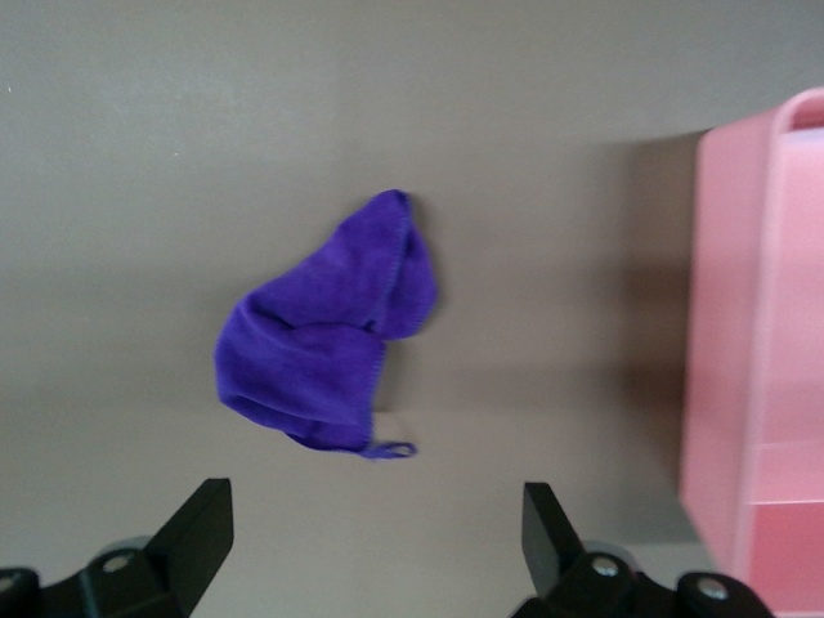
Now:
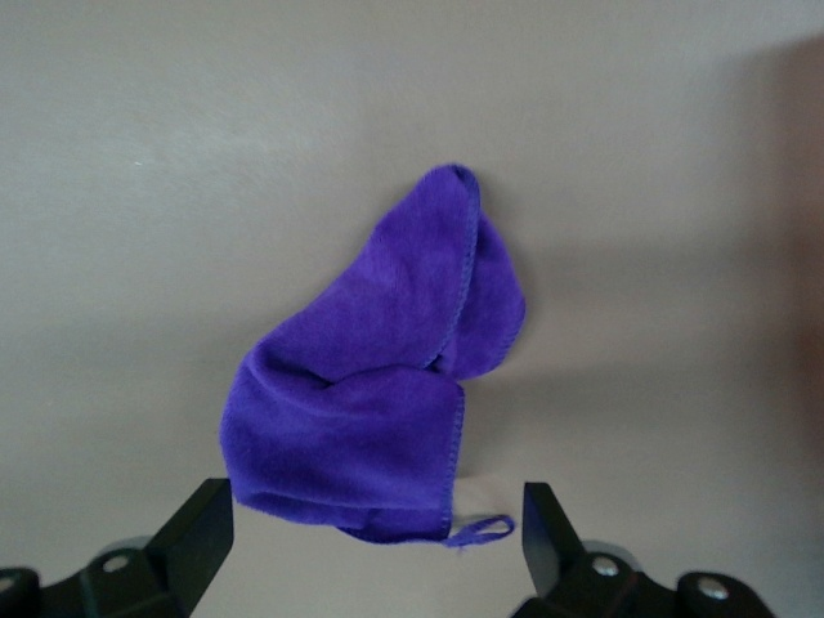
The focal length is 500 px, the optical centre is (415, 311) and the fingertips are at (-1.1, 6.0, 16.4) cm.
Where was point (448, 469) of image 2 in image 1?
[367, 397]
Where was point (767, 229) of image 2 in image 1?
[610, 265]
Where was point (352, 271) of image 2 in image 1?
[318, 253]
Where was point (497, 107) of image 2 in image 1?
[436, 153]
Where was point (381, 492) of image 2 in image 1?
[319, 409]
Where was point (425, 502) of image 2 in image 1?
[349, 420]
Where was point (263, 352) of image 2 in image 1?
[250, 300]
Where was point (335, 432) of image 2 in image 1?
[293, 362]
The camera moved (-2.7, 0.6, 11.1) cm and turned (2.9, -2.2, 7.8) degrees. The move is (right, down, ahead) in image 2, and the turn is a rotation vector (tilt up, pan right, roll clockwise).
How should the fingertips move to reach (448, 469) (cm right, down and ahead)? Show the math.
Match in image 1: (367, 397)
Lens distortion: small
With the camera's turn undone = (367, 397) rotated by (-2.9, 2.2, -7.8) degrees = (400, 427)
Shift in x = 400 − 448 = -48 px
Pixels from centre = 400 − 415 = -15 px
Depth = (focal length × move right − pixels from centre × move ahead) ÷ shift = (500 × (-2.7) − (-15) × 11.1) ÷ (-48) = (-1350 − (-166.5)) ÷ (-48) = -1183.5 ÷ (-48) = 24.7 cm
Right of the camera = (x − centre x) × depth ÷ focal length = (448 − 415) × 24.7 ÷ 500 = 1.6 cm
Down from the camera = (y − centre y) × depth ÷ focal length = (469 − 311) × 24.7 ÷ 500 = 7.8 cm
Offset = (right, down, depth) − fingertips = (1.6, 7.8, 24.7) − (-1.1, 6.0, 16.4) = (2.7, 1.8, 8.3) cm
Between the fingers? no
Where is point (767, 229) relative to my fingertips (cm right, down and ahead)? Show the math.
Match in image 1: (610, 265)
Lens distortion: small
With the camera's turn undone = (610, 265) rotated by (-2.9, 2.2, -7.8) degrees = (625, 262)
Shift in x = 625 − 767 = -142 px
Pixels from centre = 625 − 415 = 210 px
Depth = (focal length × move right − pixels from centre × move ahead) ÷ shift = (500 × (-2.7) − 210 × 11.1) ÷ (-142) = (-1350 − 2331) ÷ (-142) = -3681 ÷ (-142) = 25.9 cm
Right of the camera ≈ 18.5 cm
Down from the camera ≈ -4.3 cm
Offset = (right, down, depth) − fingertips = (18.5, -4.3, 25.9) − (-1.1, 6.0, 16.4) = (19.6, -10.3, 9.5) cm
Between the fingers? no
